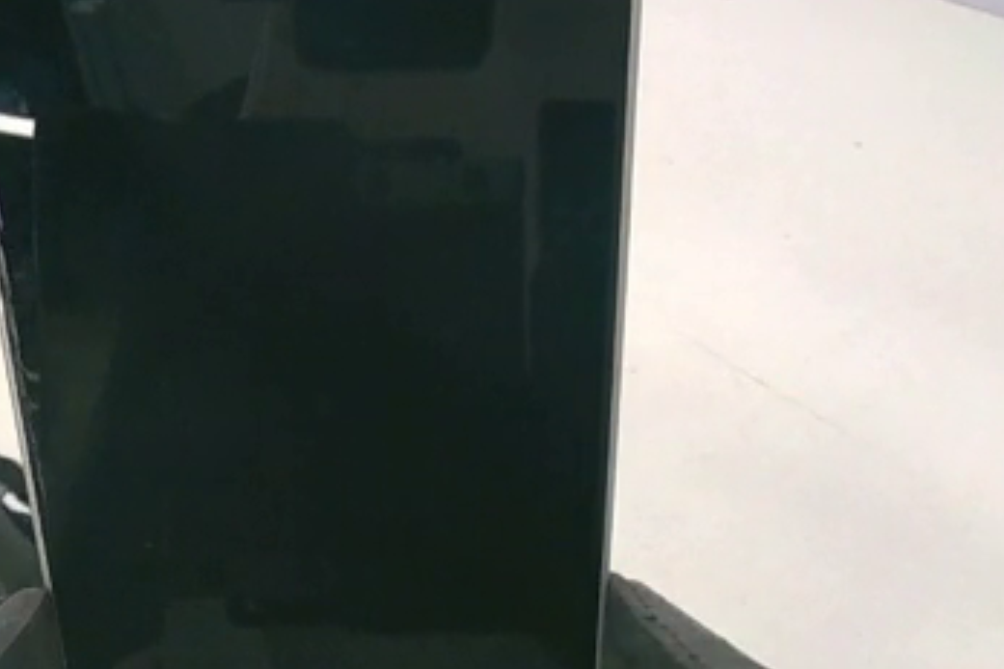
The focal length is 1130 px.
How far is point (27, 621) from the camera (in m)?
0.131
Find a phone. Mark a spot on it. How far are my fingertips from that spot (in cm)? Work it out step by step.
Where the fingertips would meet: pixel (334, 615), depth ≈ 14.9 cm
Phone: pixel (299, 111), depth ≈ 12.1 cm
Ahead = object depth − fingertip depth = 12.1 − 14.9 = -2.8 cm
Right of the fingertips ≈ -0.4 cm
Down from the fingertips ≈ -5.7 cm
Distance = √(ahead² + right² + down²) = √((-2.8)² + (-0.4)² + (-5.7)²) = 6.4 cm
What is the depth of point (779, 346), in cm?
49.0
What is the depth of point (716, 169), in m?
0.565
